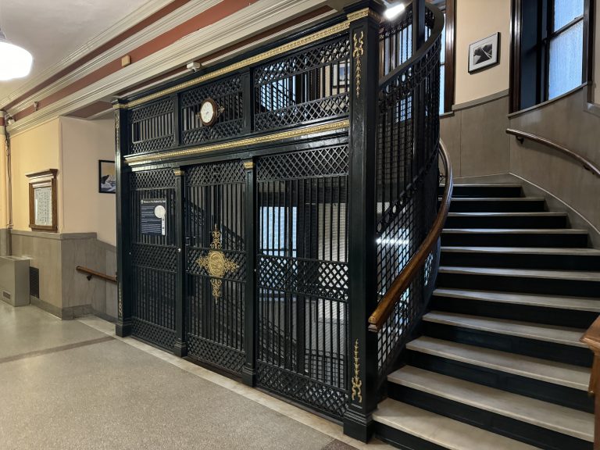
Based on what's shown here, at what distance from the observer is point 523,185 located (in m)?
4.79

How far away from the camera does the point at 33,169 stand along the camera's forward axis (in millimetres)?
6418

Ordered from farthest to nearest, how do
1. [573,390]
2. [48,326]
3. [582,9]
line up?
[48,326] → [582,9] → [573,390]

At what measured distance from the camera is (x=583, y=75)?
3.91m

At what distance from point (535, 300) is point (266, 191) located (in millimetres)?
2225

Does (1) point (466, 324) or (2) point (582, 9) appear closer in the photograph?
(1) point (466, 324)

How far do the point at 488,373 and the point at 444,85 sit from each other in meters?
5.05

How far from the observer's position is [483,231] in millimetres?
3736

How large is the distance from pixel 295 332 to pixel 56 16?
4040mm

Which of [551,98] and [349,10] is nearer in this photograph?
[349,10]

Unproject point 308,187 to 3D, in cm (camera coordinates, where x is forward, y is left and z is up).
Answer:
(300, -7, 28)

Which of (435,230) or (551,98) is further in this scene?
(551,98)

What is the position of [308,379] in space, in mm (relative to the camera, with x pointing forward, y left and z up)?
(2996, -69, -1181)

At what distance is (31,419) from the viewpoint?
286 centimetres

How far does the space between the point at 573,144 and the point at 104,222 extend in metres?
6.30

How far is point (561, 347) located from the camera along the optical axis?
2.50 meters

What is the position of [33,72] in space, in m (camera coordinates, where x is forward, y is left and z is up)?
(5.77, 3.93, 2.25)

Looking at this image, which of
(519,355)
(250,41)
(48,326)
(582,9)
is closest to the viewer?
(519,355)

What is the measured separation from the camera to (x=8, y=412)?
9.72 ft

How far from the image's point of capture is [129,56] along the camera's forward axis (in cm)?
431

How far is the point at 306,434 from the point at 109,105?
4771mm

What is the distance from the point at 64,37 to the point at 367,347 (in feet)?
15.9

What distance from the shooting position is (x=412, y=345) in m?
2.91
